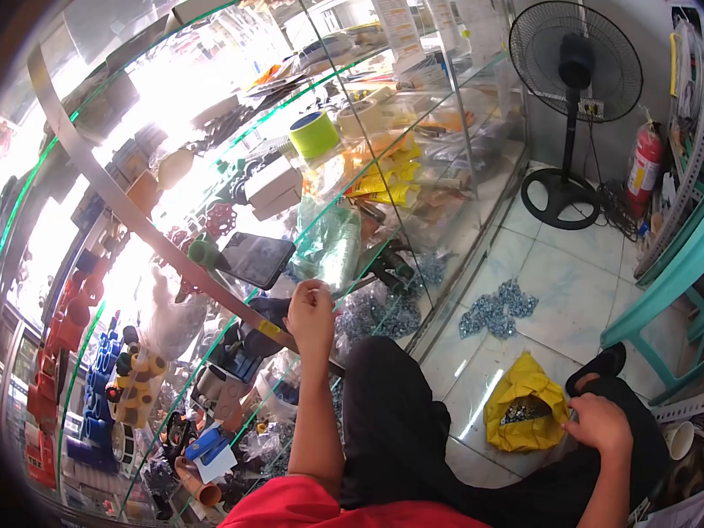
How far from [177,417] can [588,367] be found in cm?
111.7

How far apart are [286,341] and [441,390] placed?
22.68 inches

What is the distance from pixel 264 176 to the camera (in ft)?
1.46

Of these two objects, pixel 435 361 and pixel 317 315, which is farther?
pixel 435 361

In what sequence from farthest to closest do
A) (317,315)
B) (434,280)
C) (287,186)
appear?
(434,280) → (287,186) → (317,315)

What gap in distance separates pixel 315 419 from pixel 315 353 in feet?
0.37

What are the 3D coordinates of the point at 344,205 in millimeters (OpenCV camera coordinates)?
(-19, -137, 623)

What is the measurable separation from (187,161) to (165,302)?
0.22m

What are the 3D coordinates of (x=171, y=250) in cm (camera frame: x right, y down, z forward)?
(-20.5, -1.6, 25.4)

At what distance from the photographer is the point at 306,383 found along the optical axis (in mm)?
370

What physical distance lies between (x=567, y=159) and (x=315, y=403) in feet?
3.90

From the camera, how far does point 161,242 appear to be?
0.798 feet

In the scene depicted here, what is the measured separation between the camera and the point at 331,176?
648 millimetres

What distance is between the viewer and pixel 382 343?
1.727ft

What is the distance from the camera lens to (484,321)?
806 millimetres

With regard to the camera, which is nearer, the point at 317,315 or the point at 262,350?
the point at 317,315

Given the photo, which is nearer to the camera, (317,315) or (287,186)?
(317,315)

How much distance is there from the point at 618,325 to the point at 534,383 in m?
0.40

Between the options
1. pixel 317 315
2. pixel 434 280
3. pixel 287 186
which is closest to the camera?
pixel 317 315

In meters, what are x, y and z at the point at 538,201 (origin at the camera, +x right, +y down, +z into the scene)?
(0.833, -0.292, 0.985)

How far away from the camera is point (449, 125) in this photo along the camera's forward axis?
730 mm

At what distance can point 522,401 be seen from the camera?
616mm

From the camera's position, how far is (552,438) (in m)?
0.44
